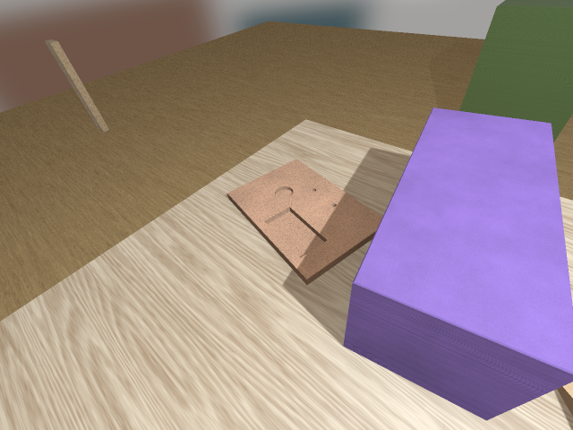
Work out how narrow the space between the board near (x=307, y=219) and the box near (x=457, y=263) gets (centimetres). 0.5
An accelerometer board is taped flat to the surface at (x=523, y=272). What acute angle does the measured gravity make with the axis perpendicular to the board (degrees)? 0
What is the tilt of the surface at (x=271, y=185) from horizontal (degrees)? 1
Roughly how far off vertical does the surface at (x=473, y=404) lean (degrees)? 0
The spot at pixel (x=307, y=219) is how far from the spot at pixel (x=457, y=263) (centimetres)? 18.1
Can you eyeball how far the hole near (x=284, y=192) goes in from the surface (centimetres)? 0.5
